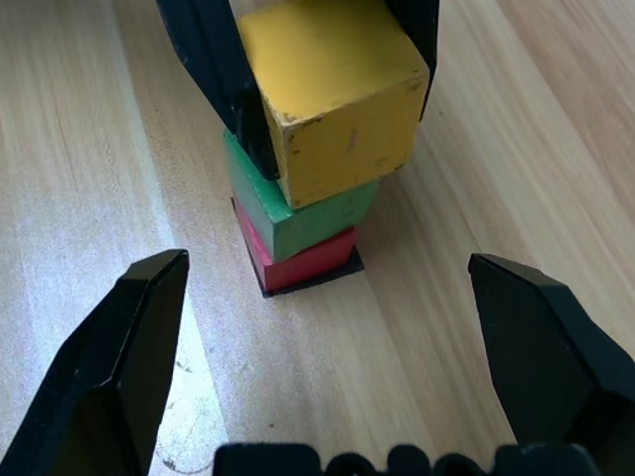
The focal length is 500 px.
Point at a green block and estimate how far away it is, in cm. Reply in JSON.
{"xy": [289, 231], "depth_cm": 16.6}
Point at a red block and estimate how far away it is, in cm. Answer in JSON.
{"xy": [328, 254], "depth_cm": 20.8}
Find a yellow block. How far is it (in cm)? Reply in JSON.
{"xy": [340, 73], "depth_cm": 12.3}
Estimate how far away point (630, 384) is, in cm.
8.0
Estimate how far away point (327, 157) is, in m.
0.133
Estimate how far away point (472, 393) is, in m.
0.211
